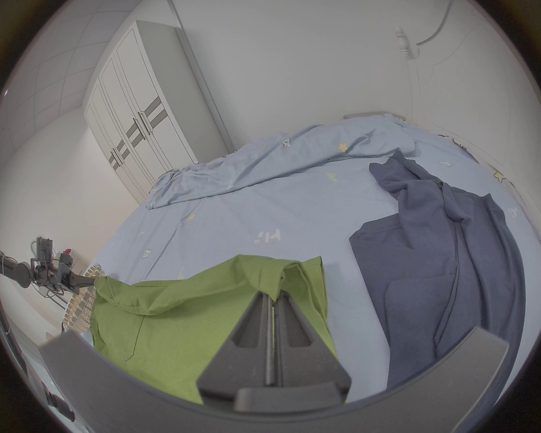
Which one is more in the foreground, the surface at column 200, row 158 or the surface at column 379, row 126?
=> the surface at column 379, row 126
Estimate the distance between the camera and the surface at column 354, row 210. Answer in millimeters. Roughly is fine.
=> approximately 248 mm
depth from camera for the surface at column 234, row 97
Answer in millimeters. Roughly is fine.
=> approximately 1107 mm
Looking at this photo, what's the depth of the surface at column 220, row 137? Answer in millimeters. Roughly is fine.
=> approximately 1372 mm
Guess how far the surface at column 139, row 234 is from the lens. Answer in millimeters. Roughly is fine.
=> approximately 511 mm
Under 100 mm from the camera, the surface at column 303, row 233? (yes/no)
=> no
